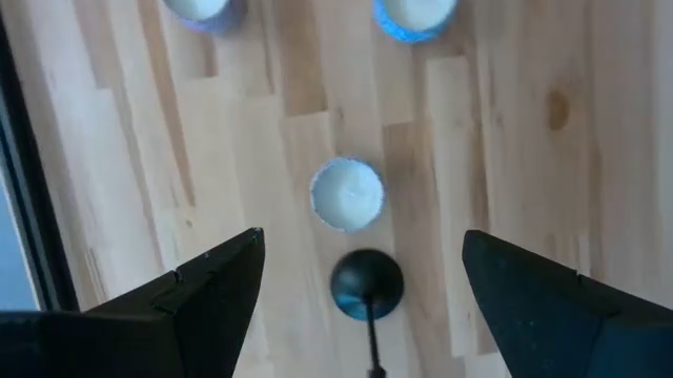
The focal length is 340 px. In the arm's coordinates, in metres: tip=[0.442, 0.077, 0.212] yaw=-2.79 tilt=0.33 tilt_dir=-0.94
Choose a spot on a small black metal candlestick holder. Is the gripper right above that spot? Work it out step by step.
Small black metal candlestick holder: pixel (367, 286)
Where the gripper would land: (371, 207)
Offset right in the image ≈ -0.003 m
Offset up in the image ≈ -0.072 m
Image right, in the arm's axes = (cos(yaw), sin(yaw)) = (cos(-2.79), sin(-2.79)) = (-0.939, -0.344)
Image up, in the arm's axes = (-sin(yaw), cos(yaw)) = (0.344, -0.939)
Move = offset right × image right + offset up × image up = -0.003 × (-0.939, -0.344) + (-0.072) × (0.344, -0.939) = (-0.022, 0.069) m
Target = tip + move = (0.442, 0.077) + (-0.022, 0.069) = (0.420, 0.146) m
Distance to move = √((-0.022)² + 0.069²) = 0.072 m
Lined up (within 0.02 m)? 0.072 ≥ 0.02, so no
